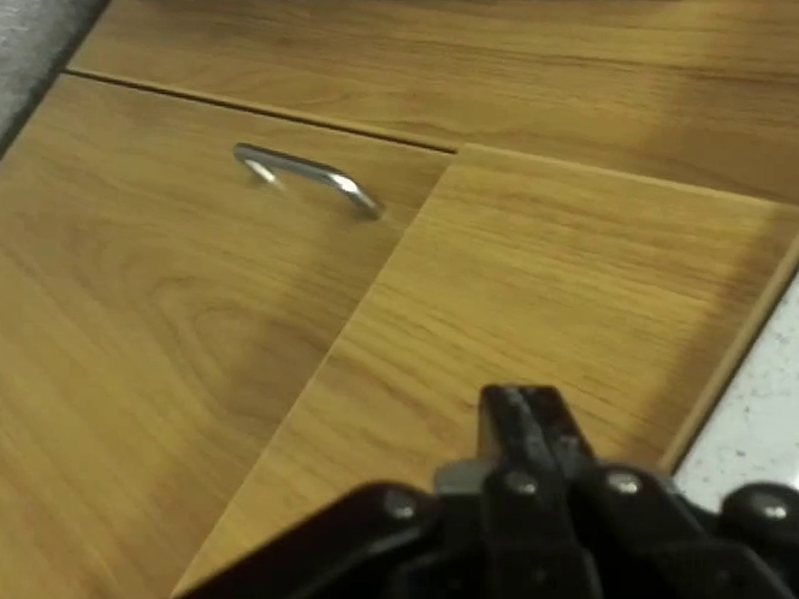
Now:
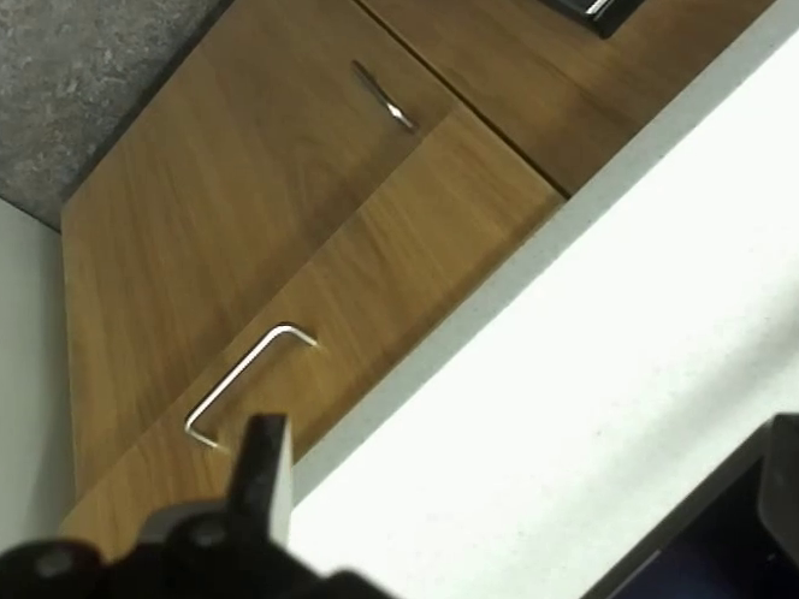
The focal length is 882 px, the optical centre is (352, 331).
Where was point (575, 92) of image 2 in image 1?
[675, 75]
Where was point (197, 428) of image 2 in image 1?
out of view
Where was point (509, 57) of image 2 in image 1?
[506, 74]
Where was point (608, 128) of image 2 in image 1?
[790, 98]
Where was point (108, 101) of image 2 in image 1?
out of view
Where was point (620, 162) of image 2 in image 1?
out of view
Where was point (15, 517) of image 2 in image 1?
out of view
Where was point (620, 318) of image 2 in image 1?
out of view
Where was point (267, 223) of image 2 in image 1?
[144, 413]
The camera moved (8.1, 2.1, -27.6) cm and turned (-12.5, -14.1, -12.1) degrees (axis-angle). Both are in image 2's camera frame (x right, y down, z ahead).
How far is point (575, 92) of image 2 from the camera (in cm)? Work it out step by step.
Match in image 1: (675, 75)
Lens distortion: small
Without the rotation = (675, 75) rotated by (12.5, 14.1, 12.1) degrees = (1084, -88)
Disparity in x = 1084 - 575 = 509 px
Pixels from centre = 1084 - 352 = 732 px
Depth = (focal length * move right - pixels from centre * move ahead) / disparity = (882 * 8.1 - 732 * (-27.6)) / 509 = (7144.2 - (-20203.2)) / 509 = 27347.4 / 509 = 53.7 cm
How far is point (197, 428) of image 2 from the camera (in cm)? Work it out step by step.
Match in image 1: out of view, so can't triangulate
Estimated depth: about 62.8 cm
